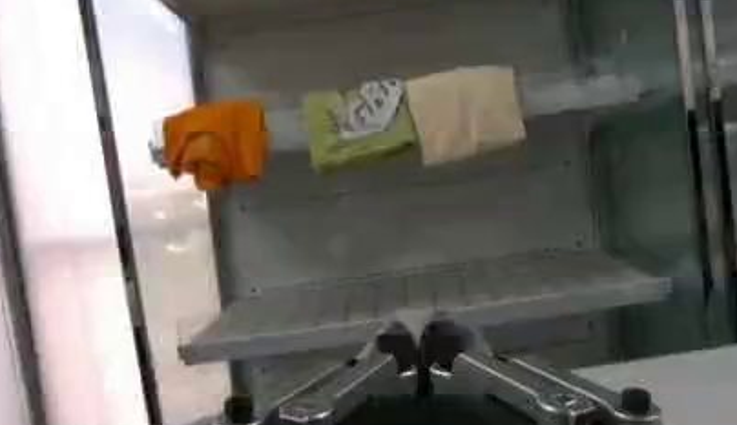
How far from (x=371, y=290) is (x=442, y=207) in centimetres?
28.1

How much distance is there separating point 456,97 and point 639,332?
0.686m

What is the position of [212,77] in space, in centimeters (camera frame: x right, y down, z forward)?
(-37.9, -33.0, 150.2)

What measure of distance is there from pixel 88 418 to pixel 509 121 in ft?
4.957

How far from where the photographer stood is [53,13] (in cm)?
174.5

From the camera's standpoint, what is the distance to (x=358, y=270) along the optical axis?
4.834ft

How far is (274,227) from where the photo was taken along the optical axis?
1.483 meters

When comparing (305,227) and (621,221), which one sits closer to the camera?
(621,221)

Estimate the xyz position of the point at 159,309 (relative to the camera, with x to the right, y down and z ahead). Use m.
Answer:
(-0.368, 0.171, 1.088)

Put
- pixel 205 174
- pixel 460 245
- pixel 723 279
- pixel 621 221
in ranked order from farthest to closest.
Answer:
pixel 460 245
pixel 621 221
pixel 205 174
pixel 723 279

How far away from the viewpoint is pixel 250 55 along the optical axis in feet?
4.889

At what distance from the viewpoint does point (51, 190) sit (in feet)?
5.826

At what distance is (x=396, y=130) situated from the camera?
1.059 m

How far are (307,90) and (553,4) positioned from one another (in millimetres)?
626

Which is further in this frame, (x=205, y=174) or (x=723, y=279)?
(x=205, y=174)

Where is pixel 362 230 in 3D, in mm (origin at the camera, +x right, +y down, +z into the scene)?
(-13, 44, 1467)

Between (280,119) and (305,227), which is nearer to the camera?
(280,119)

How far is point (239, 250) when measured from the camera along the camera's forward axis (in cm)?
149.2

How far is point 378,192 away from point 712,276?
75.4cm

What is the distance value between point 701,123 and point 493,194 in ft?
1.845

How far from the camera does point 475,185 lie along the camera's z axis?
1.437 meters

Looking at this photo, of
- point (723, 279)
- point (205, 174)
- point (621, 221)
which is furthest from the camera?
point (621, 221)

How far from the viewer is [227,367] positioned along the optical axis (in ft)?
4.619
